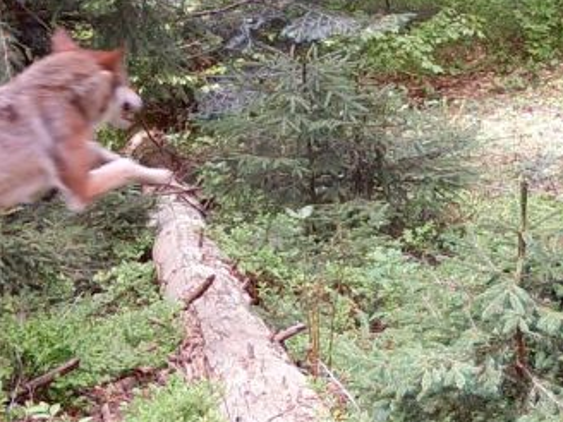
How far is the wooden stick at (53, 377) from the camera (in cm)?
549.2
